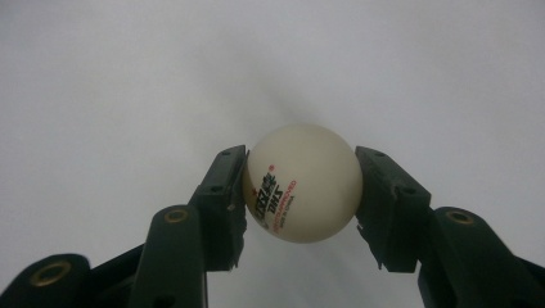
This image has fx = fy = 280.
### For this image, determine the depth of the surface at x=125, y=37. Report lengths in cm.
around 21.7 centimetres

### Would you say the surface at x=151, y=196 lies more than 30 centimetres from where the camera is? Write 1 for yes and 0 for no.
0

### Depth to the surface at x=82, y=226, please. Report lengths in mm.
around 177 millimetres

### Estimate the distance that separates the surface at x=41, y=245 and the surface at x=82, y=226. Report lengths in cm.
around 2.5 centimetres

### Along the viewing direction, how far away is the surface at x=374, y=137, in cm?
around 21.6 centimetres

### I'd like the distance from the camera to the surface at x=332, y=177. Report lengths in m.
around 0.070 metres

